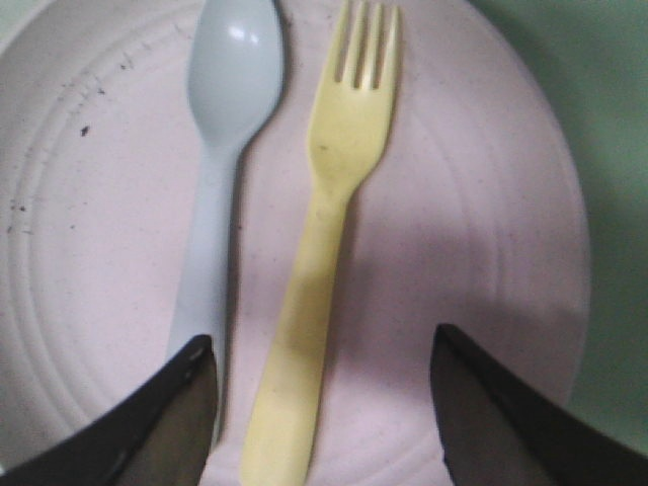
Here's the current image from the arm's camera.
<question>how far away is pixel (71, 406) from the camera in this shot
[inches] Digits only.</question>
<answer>6.7</answer>
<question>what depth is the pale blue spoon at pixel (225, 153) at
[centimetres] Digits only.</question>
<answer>15.6</answer>
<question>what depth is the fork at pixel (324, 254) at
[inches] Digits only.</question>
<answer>6.1</answer>
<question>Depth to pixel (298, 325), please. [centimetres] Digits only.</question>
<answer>15.5</answer>
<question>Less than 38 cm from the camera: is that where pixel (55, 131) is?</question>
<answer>Yes</answer>
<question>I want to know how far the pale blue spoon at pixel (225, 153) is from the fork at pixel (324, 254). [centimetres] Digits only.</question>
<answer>4.4</answer>
